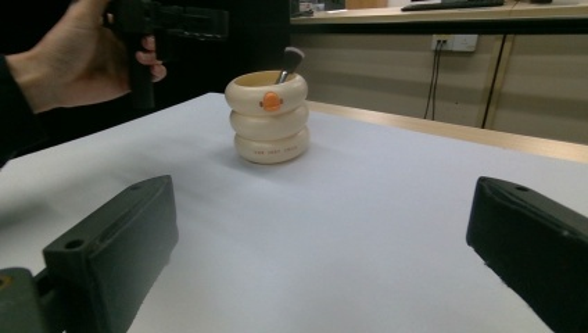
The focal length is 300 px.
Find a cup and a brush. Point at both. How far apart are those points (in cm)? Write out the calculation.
Cup: at (268, 120), depth ≈ 34.9 cm
Brush: at (293, 53), depth ≈ 37.2 cm
Offset in the image plane ≈ 9.1 cm
Depth offset = 37.2 − 34.9 = 2.3 cm
Total distance = √(offset in the image plane² + depth offset²) = √(9.1² + 2.3²) = 9.4 cm
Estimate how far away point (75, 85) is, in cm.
31.2
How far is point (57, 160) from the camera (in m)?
0.454
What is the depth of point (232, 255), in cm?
25.2
